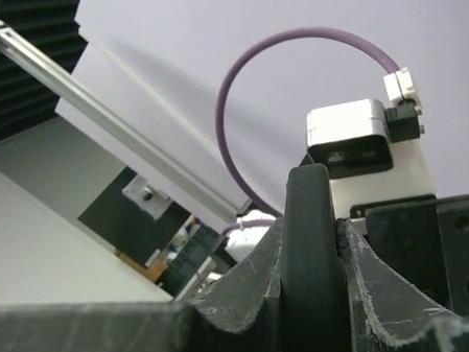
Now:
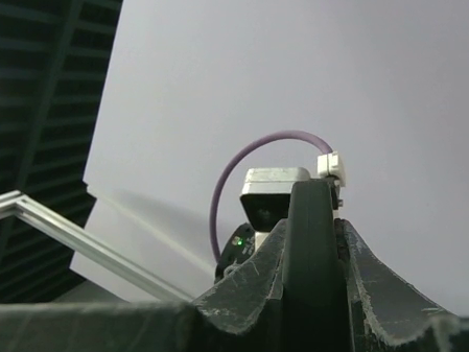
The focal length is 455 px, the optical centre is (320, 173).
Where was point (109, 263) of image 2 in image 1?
[101, 120]
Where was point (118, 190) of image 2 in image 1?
[114, 38]
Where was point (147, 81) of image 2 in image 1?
out of view
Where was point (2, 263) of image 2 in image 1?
out of view
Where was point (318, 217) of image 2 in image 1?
on the gripper
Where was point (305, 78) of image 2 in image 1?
out of view
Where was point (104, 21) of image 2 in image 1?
out of view
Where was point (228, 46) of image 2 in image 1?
out of view
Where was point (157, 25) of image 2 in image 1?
out of view
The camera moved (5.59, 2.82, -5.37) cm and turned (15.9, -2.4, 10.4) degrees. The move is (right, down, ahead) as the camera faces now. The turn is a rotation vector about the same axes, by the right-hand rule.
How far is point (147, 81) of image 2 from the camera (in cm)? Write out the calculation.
Match in image 1: out of view, so can't triangulate
Estimated depth ~ 90.9 cm
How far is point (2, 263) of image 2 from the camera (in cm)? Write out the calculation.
Match in image 1: out of view, so can't triangulate
Estimated depth ~ 297.8 cm
